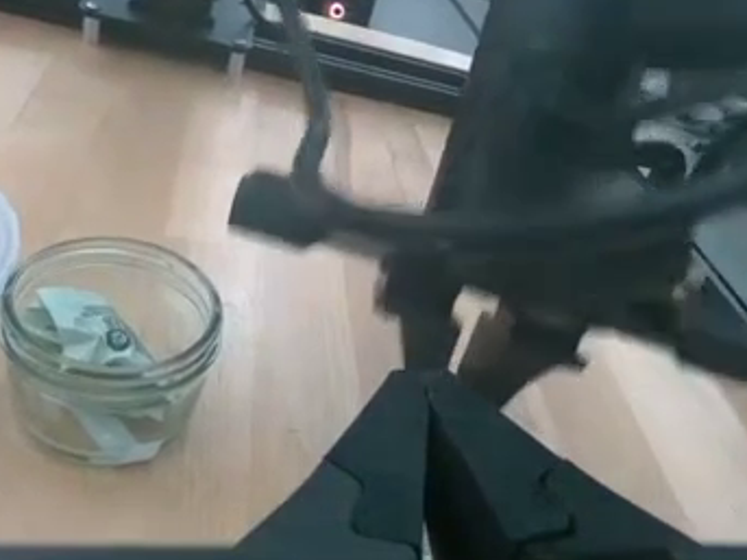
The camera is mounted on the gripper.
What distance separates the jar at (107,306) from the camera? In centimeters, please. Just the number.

24.1

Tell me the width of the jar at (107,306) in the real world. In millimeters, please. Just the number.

64

